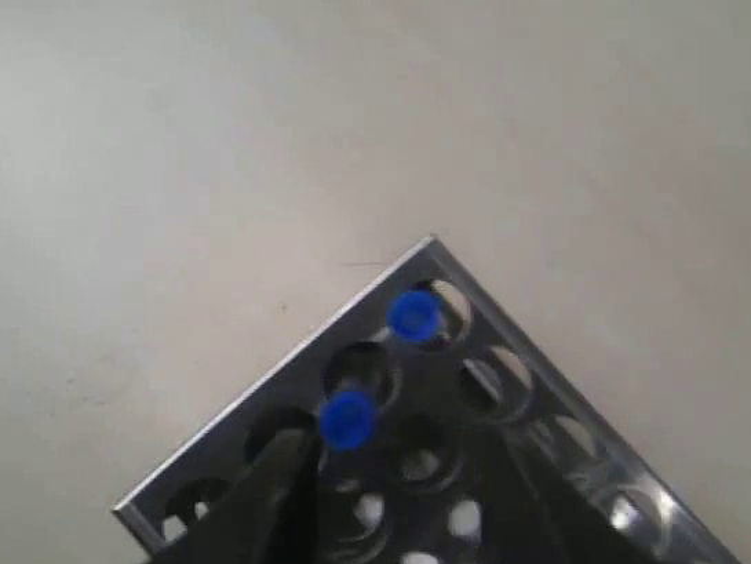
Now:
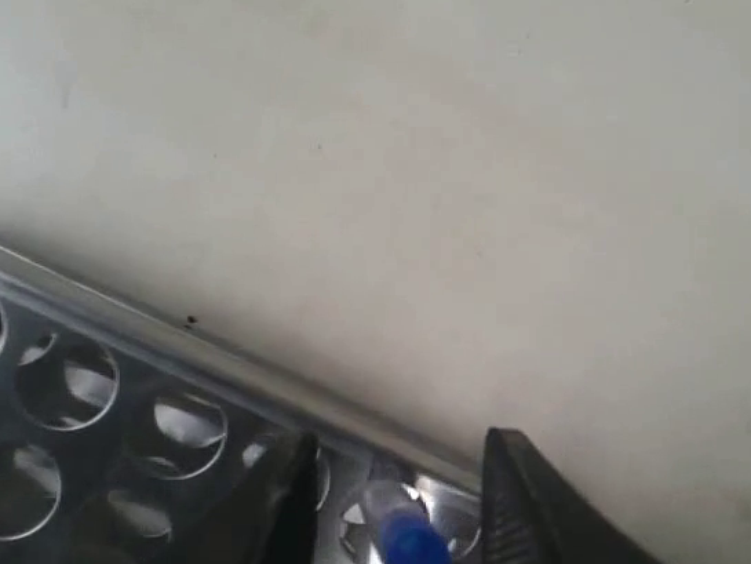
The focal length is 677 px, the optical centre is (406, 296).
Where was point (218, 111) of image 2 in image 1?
[670, 303]
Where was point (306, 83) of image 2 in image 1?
[749, 303]
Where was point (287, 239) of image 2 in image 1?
[698, 430]
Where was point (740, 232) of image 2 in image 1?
out of view
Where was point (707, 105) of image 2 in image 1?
out of view
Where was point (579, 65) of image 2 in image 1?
out of view
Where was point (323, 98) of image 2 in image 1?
out of view
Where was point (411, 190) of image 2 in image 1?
out of view
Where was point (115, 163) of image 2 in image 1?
[577, 318]
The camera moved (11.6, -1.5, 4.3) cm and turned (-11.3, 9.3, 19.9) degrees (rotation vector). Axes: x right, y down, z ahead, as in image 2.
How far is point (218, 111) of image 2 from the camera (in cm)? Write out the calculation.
In image 1: (670, 303)
Lens distortion: small
Corrected for the turn = (670, 303) rotated by (11.3, -9.3, -19.9) degrees = (522, 102)
Parallax in x = 522 − 218 = 304 px
Pixels from centre = 522 − 406 = 116 px
Depth = (focal length × move right − pixels from centre × move ahead) / parallax = (677 × 11.6 − 116 × 4.3) / 304 = (7853.2 − 498.8) / 304 = 7354.4 / 304 = 24.2 cm
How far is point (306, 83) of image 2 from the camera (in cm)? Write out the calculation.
In image 1: (749, 303)
Lens distortion: small
Corrected for the turn = (749, 303) rotated by (11.3, -9.3, -19.9) degrees = (591, 78)
Parallax in x = 591 − 306 = 285 px
Pixels from centre = 591 − 406 = 185 px
Depth = (focal length × move right − pixels from centre × move ahead) / parallax = (677 × 11.6 − 185 × 4.3) / 285 = (7853.2 − 795.5) / 285 = 7057.7 / 285 = 24.8 cm
